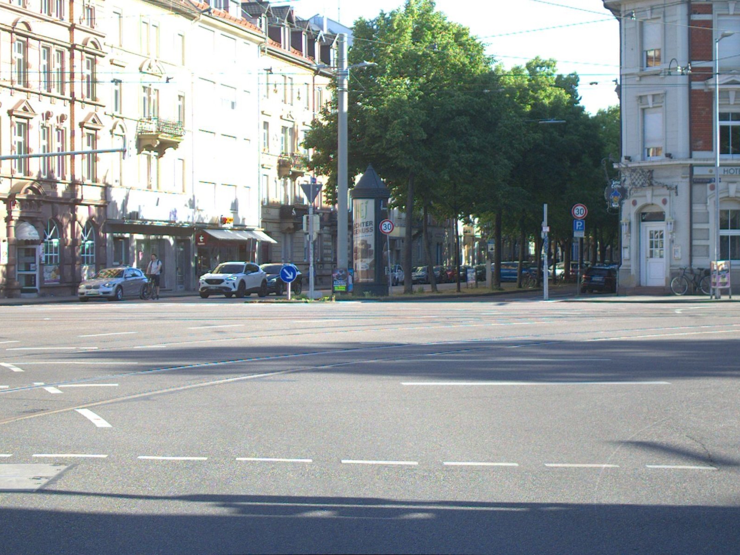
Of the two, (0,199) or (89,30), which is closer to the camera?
(0,199)

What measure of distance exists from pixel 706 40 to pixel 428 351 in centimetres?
3854

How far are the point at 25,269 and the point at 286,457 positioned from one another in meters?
58.1

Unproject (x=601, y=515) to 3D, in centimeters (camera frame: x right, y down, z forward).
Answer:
(131, 134, 898)

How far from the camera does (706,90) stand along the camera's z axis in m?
57.7

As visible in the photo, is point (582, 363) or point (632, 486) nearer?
point (632, 486)

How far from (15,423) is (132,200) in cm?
6540

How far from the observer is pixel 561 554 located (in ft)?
25.9

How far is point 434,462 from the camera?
11.0 metres

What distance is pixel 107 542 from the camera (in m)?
8.06

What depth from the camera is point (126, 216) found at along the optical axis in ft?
252

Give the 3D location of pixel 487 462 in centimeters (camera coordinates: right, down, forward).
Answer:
(82, 128, 1108)

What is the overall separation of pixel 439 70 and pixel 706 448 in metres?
59.8

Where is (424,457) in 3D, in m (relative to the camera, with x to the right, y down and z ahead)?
(0.38, 1.26, 11.21)

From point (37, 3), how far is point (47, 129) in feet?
17.9

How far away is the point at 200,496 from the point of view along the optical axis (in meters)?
9.54

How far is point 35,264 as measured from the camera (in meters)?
69.6

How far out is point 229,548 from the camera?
25.9 feet

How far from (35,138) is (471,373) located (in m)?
53.5

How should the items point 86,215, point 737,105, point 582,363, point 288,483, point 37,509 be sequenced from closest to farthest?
point 37,509 < point 288,483 < point 582,363 < point 737,105 < point 86,215

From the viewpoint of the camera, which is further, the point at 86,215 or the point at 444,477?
the point at 86,215

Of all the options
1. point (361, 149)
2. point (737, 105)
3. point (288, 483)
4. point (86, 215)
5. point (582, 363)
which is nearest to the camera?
point (288, 483)

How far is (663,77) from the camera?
58903 millimetres
